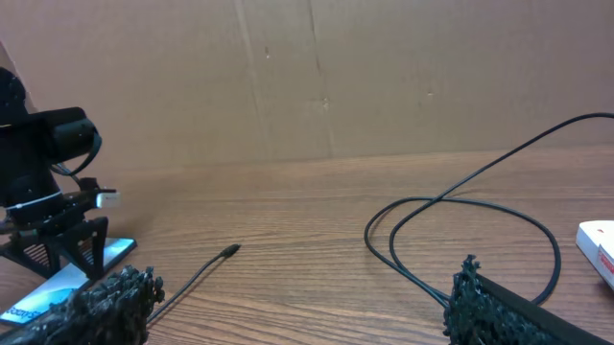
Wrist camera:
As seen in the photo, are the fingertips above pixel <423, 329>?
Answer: yes
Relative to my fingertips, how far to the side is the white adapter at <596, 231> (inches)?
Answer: 11.4 inches to the right
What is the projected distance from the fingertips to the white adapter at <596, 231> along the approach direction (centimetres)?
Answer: 18.6 centimetres
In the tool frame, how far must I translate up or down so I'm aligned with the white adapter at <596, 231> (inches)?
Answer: 4.4 inches down
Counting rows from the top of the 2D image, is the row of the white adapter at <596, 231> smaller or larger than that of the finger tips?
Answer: smaller
